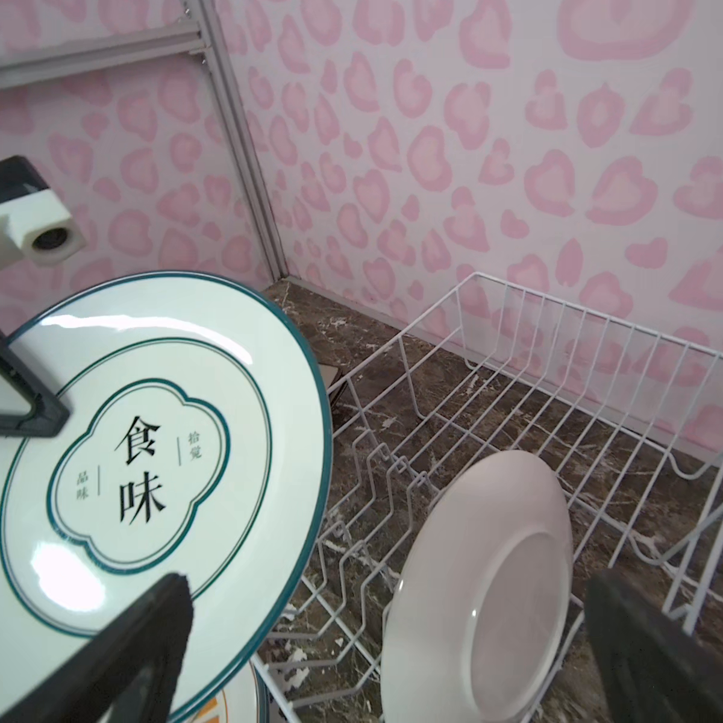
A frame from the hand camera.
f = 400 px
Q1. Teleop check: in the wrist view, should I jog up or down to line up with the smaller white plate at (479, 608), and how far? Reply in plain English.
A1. In the gripper's frame, the smaller white plate at (479, 608) sits relative to its pointing line, up or down, at 13.6 cm down.

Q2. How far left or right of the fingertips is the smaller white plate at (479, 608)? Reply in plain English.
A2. To line the gripper up with the smaller white plate at (479, 608), it needs to move 5.4 cm right.

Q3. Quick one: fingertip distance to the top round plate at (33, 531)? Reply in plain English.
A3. The distance separating the top round plate at (33, 531) from the fingertips is 18.8 cm.

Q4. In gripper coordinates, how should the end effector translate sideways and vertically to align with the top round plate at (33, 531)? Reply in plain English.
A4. The in-plane displacement from the gripper axis to the top round plate at (33, 531) amounts to 16.3 cm left and 6.0 cm down.

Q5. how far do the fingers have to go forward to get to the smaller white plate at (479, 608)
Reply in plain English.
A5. Along the tool axis, the smaller white plate at (479, 608) sits beyond the tool tip by 8.9 cm.

